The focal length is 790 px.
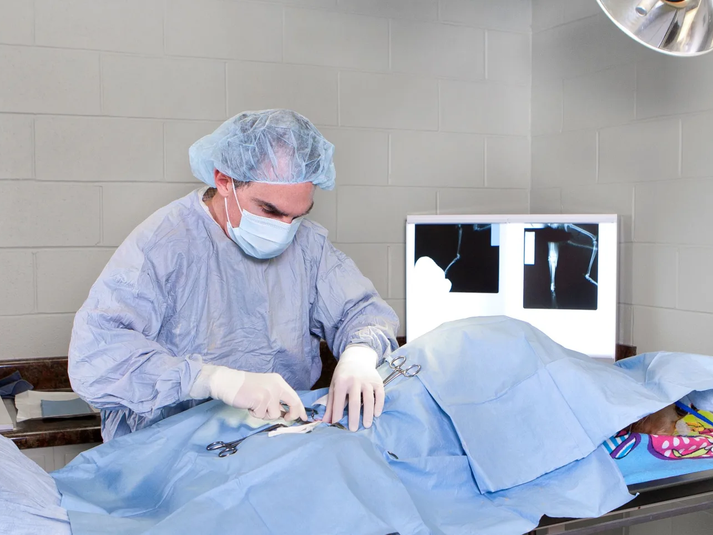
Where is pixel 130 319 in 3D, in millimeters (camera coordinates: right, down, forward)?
(-450, 105, 1623)

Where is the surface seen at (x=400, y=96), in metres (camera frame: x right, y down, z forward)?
(0.16, -0.63, 2.94)

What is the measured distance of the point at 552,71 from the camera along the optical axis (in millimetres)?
3023

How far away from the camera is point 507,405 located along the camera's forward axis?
1532mm

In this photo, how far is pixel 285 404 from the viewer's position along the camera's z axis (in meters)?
1.56

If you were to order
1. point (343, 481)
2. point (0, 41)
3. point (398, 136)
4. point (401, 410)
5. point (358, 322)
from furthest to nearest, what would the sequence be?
point (398, 136)
point (0, 41)
point (358, 322)
point (401, 410)
point (343, 481)

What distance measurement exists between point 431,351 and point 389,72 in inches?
61.3

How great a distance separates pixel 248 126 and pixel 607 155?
1.49m

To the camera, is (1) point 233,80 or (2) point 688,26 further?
(1) point 233,80

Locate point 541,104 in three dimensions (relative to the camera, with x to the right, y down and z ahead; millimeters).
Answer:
(730, -646, 3089)

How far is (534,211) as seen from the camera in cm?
315

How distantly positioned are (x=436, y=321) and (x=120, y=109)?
4.20 ft

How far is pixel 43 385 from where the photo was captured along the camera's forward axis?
2533mm

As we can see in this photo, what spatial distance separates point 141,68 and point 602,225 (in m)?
1.58

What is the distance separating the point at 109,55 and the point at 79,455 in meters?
1.47

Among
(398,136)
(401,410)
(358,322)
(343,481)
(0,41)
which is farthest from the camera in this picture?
(398,136)

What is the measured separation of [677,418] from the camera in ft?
5.67

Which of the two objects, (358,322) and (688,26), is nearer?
(688,26)

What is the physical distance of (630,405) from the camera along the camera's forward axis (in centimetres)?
147

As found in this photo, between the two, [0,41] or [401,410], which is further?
[0,41]

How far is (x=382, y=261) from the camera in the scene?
2938 millimetres

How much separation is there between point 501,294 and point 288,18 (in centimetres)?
121

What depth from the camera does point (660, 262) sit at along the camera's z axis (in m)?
2.56
